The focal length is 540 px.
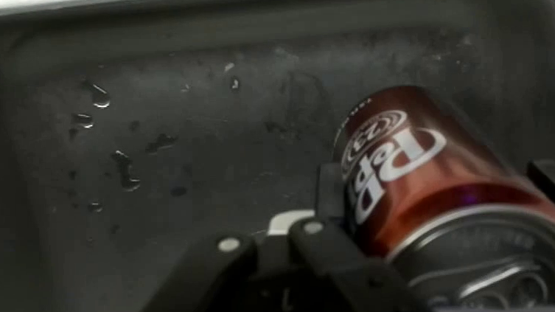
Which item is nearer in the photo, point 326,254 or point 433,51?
point 326,254

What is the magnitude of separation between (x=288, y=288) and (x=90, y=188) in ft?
1.141

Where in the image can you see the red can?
(407,150)

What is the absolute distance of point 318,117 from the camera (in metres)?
0.405

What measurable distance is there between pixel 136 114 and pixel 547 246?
341mm

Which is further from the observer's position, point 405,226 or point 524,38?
point 524,38

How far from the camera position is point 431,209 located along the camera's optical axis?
0.125 meters

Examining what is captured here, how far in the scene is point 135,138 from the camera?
420 millimetres

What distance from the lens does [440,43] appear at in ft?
1.234

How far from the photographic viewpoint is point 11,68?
404 millimetres

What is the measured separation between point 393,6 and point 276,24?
8.4cm

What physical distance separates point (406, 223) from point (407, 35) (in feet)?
0.913

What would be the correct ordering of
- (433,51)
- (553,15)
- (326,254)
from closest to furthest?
1. (326,254)
2. (553,15)
3. (433,51)

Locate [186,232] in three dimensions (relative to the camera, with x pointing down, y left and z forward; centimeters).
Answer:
(6.1, 7.1, 44.2)

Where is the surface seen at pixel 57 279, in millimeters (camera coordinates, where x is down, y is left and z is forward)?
(98, 174, 460)

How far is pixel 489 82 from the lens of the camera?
37.1 cm

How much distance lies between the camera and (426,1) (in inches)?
14.25

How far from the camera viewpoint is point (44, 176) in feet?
1.422
